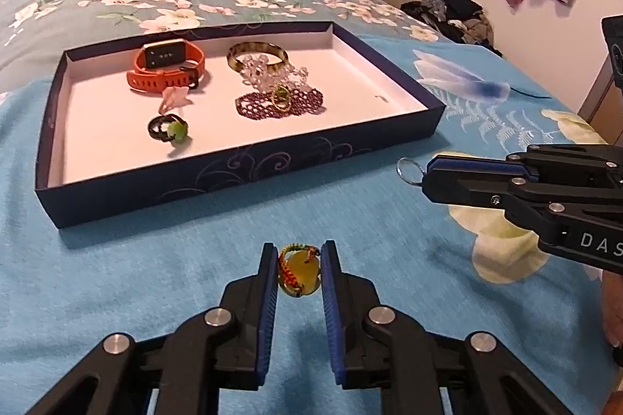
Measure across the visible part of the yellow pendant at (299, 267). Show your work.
True size ≈ 2.0 cm
Opposite edges: (299, 243), (299, 297)
Size in the image = 297 - 243 = 54 px
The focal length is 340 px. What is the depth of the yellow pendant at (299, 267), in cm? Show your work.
Distance from the camera = focal length · true size / size in the image = 340 · 2.0 / 54 = 12.6 cm
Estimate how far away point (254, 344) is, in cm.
7.2
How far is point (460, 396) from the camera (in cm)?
5.9
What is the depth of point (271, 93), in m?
0.276
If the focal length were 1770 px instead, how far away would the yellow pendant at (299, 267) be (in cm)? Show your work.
Distance from the camera = focal length · true size / size in the image = 1770 · 2.0 / 54 = 65.6 cm
